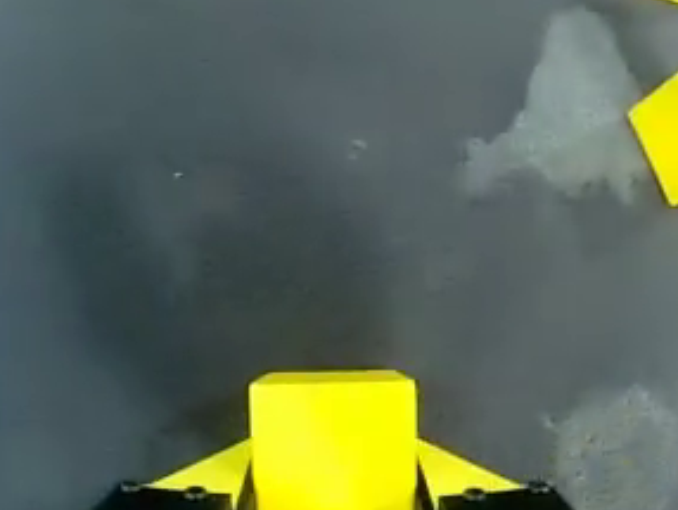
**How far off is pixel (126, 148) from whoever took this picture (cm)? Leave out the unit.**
12.2

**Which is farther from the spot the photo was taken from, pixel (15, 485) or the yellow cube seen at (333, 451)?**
pixel (15, 485)

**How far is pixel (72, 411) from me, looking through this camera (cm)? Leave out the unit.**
11.3

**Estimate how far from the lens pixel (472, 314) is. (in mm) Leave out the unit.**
118

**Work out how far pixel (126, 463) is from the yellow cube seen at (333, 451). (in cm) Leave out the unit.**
6.3

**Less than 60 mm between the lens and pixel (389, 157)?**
nope

